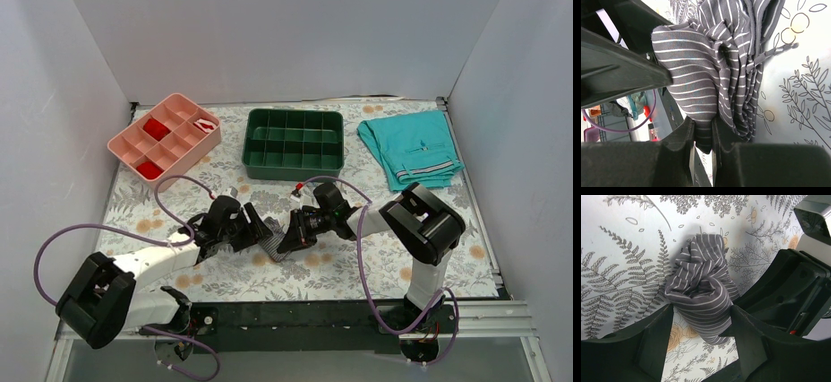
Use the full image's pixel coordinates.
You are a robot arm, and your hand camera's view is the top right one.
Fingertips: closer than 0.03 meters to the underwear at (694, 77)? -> nope
